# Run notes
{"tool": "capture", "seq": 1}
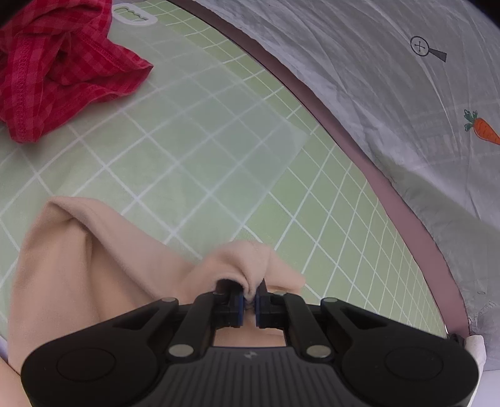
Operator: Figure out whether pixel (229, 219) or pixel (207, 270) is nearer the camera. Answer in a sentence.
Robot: Between pixel (229, 219) and pixel (207, 270), the nearer to the camera turns out to be pixel (207, 270).
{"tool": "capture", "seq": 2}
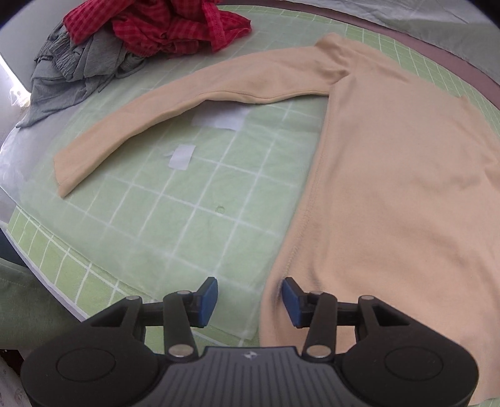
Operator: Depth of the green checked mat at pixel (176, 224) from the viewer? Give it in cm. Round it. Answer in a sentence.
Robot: The camera is separated from the green checked mat at pixel (176, 224) by 19 centimeters.
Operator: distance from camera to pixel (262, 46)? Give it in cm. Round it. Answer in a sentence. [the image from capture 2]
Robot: Seen from the camera, pixel (262, 46) lies at a depth of 29 centimeters.
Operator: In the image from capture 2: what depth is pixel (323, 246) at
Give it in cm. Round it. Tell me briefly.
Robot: The scene depth at pixel (323, 246) is 18 centimeters.
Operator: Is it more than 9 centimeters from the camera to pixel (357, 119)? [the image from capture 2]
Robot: Yes.
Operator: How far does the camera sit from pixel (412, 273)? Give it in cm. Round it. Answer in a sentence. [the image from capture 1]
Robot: As far as I can tell, pixel (412, 273) is 37 centimeters from the camera.
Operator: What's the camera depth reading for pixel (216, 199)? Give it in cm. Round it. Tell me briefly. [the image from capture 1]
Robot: The camera sees pixel (216, 199) at a depth of 20 centimeters.
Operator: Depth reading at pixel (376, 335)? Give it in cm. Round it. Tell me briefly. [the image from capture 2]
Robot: From the lens, pixel (376, 335) is about 6 centimeters away.
